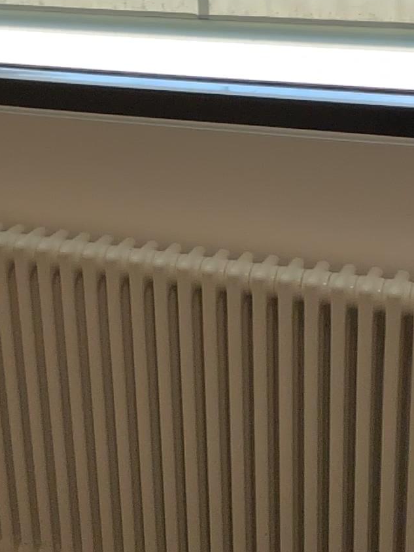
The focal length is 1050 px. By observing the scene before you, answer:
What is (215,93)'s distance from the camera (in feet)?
5.84

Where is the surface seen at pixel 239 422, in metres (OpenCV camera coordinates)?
(0.06, 0.26, 1.89)

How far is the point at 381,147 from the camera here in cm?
168

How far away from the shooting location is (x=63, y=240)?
190 cm

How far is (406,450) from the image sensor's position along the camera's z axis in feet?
5.85

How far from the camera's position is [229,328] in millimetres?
1827

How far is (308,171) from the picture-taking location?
175 centimetres

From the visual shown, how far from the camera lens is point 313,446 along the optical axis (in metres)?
1.85

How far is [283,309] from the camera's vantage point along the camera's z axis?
1.77 meters

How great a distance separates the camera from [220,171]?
5.97 ft
